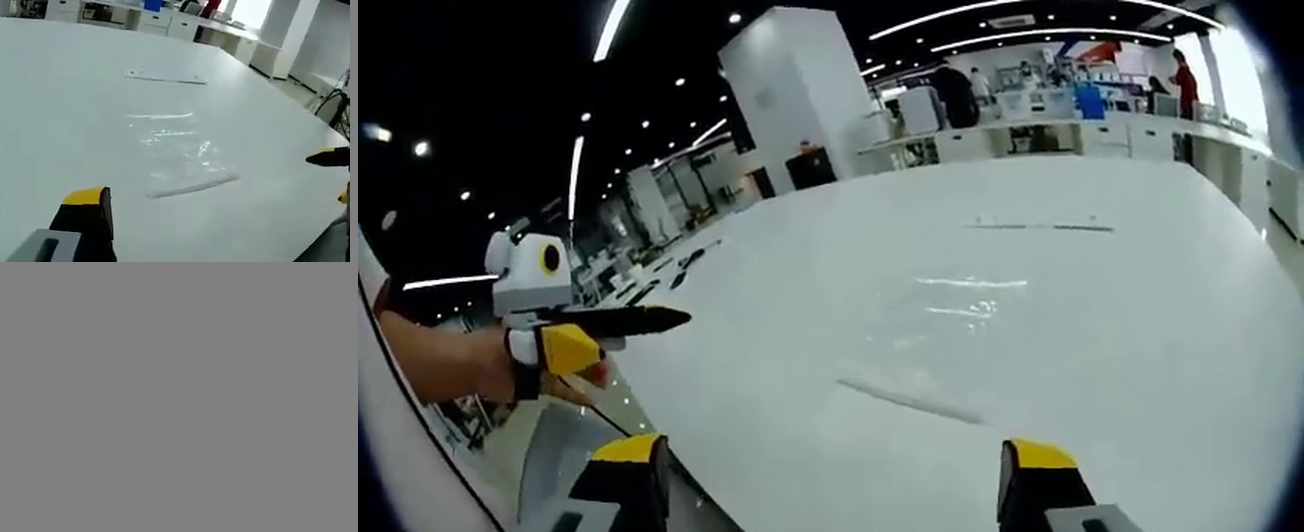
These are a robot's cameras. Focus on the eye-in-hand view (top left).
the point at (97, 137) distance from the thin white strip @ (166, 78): 35.3 centimetres.
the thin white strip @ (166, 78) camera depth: 63.6 centimetres.
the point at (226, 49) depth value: 312.8 centimetres.
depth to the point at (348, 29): 281.3 centimetres.
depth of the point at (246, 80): 84.6 centimetres.
